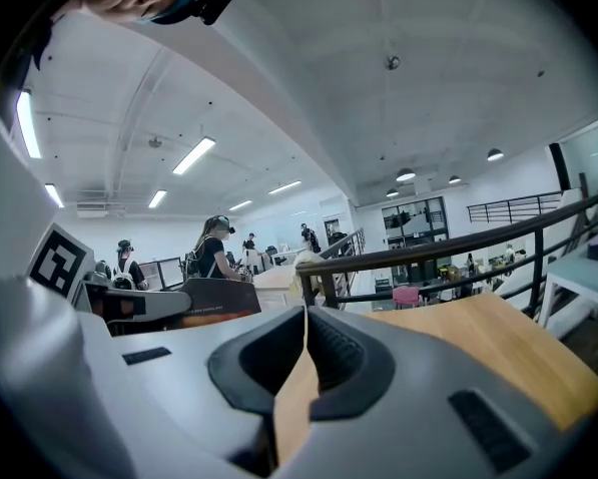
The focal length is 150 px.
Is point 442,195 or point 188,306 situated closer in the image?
point 188,306

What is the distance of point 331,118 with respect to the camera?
253.7cm

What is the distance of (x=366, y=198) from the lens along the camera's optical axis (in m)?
5.770

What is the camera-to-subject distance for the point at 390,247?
18.287ft

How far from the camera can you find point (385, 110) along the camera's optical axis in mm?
2235

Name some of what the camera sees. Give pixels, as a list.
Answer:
- desk (482, 348)

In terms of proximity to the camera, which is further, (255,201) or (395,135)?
(255,201)

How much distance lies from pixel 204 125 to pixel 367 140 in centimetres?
379.1

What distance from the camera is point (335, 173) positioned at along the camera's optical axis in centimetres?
245.8

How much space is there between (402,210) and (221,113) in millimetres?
6701

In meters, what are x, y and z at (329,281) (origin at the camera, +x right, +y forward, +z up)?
(0.174, 0.857, -0.243)

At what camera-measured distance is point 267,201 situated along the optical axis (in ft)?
19.815

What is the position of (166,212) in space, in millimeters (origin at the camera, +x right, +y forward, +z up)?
(-4776, 4463, 912)

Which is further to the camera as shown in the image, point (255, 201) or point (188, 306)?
point (255, 201)

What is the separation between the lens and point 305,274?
902mm

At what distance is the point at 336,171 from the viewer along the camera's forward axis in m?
2.390

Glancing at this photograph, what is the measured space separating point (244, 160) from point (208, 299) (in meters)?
4.658

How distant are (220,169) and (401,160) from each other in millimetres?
5879
